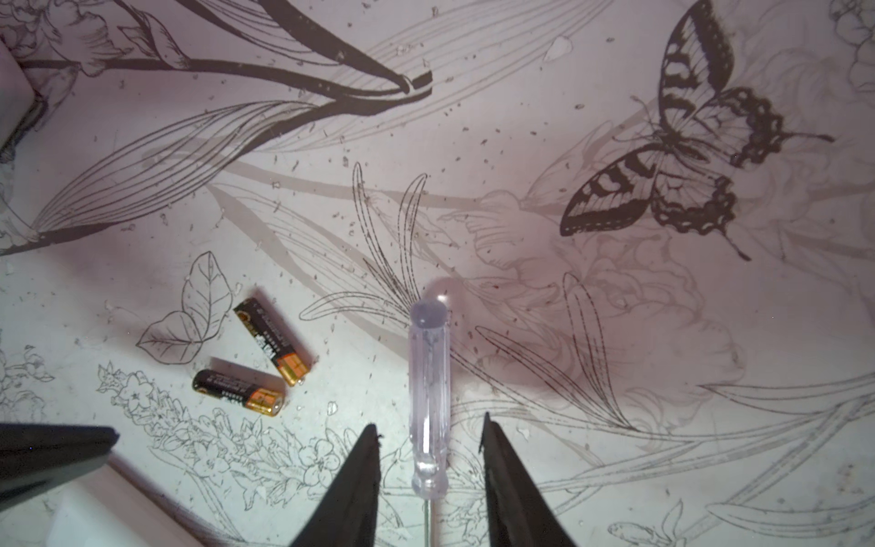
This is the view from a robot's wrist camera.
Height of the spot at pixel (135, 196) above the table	0 mm
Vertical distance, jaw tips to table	42 mm
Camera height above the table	132 mm
